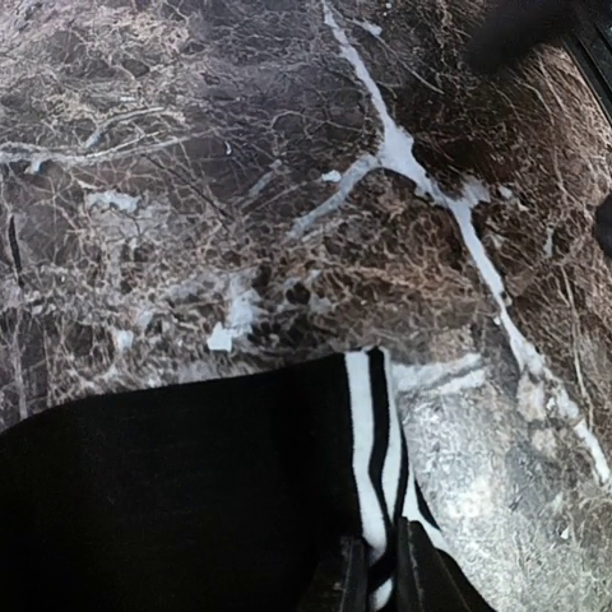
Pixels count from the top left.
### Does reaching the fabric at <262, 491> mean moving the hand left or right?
Left, that's it.

